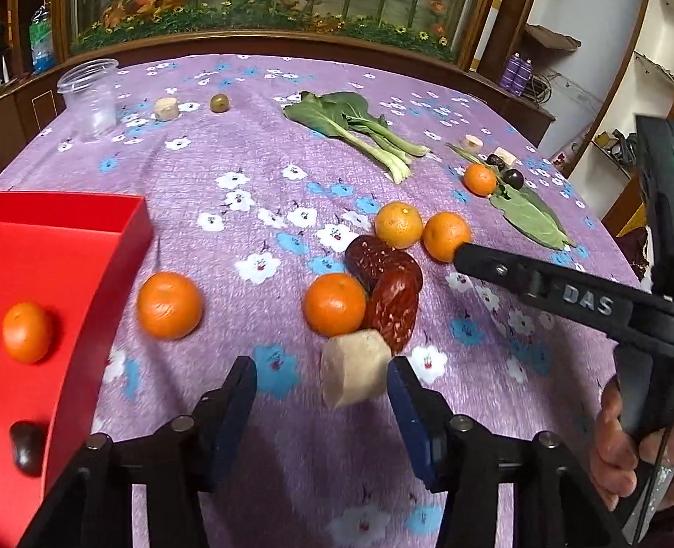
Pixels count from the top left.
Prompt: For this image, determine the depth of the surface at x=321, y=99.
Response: 31.7 cm.

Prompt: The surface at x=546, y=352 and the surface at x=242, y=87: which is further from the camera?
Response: The surface at x=242, y=87.

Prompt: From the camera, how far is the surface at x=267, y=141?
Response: 27.7 cm.

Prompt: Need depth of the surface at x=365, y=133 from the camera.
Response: 32.9 cm.

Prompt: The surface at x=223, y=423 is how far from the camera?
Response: 7.7 cm.

